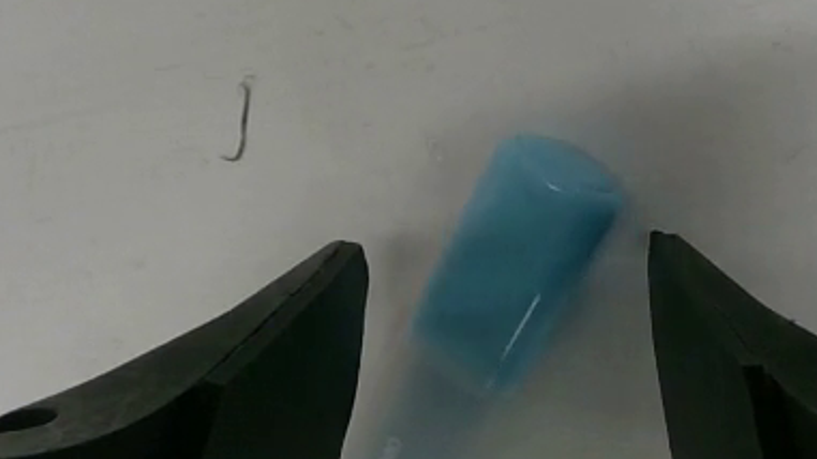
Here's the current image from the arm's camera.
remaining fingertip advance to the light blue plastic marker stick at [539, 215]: 0.8 cm
